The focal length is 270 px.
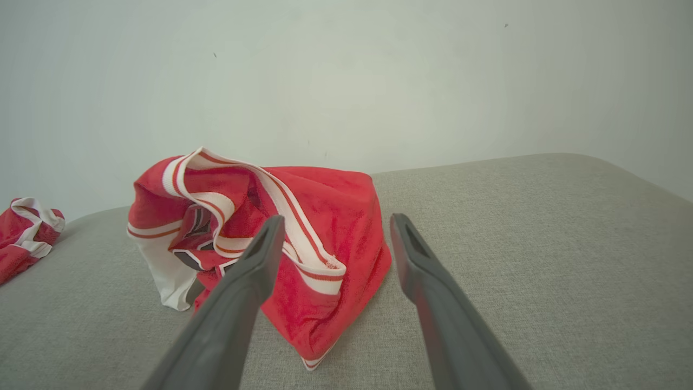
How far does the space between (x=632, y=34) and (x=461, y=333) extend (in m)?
0.72

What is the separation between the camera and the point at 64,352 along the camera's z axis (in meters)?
0.23

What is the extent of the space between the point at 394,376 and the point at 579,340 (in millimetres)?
124

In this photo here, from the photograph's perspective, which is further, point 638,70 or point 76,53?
point 76,53

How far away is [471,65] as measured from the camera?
50.8 cm

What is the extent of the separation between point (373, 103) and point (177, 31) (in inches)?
17.14

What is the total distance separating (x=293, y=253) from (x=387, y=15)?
50.6 cm

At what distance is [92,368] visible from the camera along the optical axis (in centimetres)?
21.0

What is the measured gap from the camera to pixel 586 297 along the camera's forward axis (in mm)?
190

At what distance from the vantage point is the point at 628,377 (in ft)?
0.47

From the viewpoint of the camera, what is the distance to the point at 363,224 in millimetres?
222

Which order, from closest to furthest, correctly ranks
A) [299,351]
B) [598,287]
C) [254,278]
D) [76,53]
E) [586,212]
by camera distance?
[254,278] → [299,351] → [598,287] → [586,212] → [76,53]

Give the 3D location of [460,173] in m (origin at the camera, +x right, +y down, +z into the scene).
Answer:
(0.171, -0.065, 0.402)

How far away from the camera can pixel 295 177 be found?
0.25 meters

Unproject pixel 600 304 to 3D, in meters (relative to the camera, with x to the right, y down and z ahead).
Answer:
(0.183, 0.064, 0.184)

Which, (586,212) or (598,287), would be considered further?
(586,212)

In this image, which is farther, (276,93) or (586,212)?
(276,93)

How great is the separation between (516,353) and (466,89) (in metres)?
0.52

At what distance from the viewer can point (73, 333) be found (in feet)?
0.79

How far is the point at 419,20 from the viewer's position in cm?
48.3

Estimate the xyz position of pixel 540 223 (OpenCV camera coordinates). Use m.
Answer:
(0.196, 0.007, 0.266)

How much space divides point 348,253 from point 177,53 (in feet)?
2.06

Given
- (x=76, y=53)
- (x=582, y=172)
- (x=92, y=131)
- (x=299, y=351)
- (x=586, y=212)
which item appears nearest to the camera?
(x=299, y=351)
